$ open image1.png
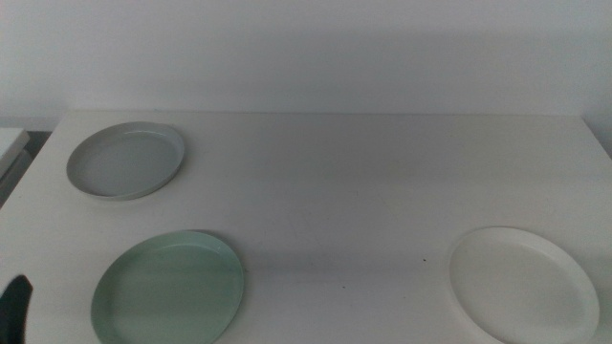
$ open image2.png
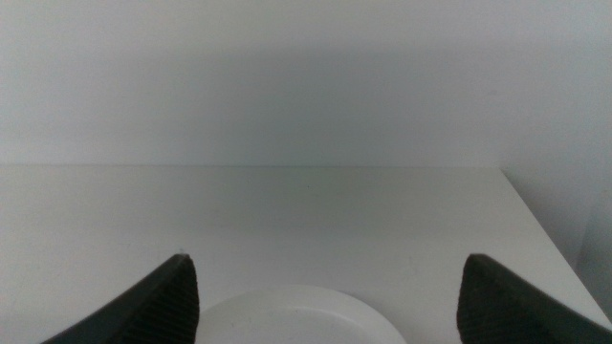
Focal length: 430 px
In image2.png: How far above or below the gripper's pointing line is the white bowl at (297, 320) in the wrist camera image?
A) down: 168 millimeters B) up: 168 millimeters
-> A
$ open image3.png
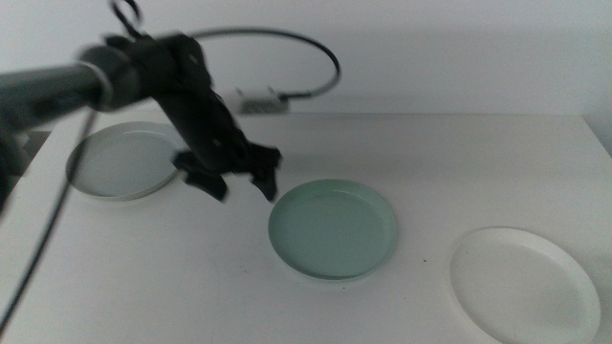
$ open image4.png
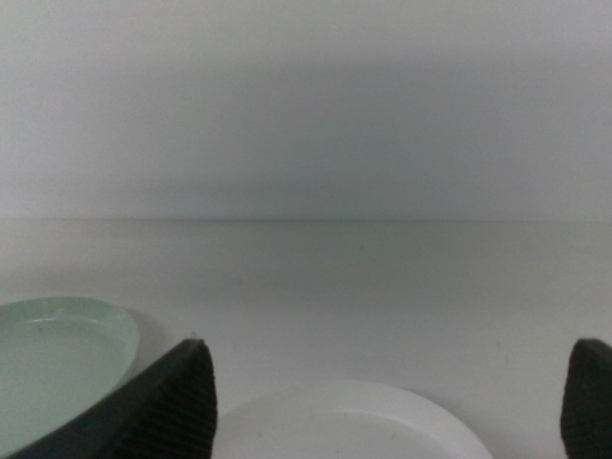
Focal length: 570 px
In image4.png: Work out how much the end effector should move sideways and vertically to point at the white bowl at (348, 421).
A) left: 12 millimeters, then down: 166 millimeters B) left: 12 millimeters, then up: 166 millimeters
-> A
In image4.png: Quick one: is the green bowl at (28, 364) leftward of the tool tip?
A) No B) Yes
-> B
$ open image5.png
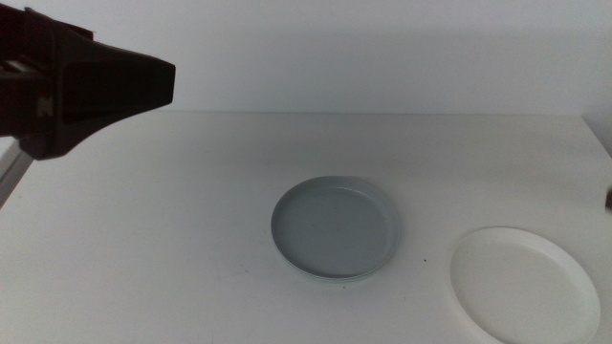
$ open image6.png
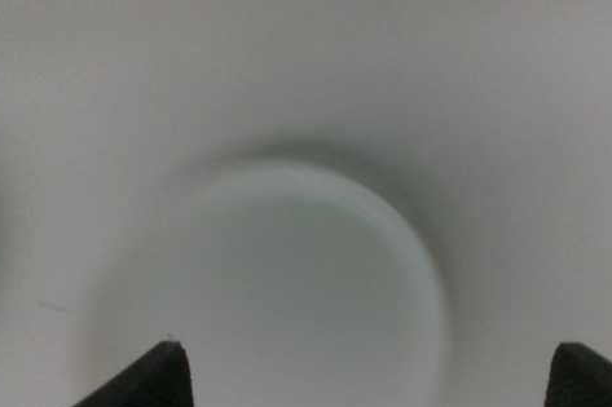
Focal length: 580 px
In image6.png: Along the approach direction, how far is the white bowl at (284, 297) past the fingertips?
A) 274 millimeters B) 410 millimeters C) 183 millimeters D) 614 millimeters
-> C
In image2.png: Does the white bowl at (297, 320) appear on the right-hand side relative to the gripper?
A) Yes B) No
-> B
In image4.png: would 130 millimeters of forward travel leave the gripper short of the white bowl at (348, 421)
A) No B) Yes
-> B
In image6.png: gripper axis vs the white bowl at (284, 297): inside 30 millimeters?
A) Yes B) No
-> B
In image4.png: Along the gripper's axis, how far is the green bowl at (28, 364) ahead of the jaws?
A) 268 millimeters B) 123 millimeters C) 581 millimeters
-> A
